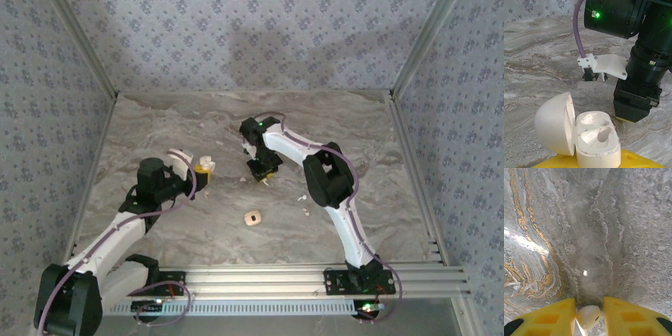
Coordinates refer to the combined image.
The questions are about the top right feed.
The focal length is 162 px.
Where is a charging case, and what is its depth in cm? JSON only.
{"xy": [597, 144], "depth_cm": 7.2}
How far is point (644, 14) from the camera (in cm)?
18.0
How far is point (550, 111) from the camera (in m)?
0.07
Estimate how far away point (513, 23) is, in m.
0.45
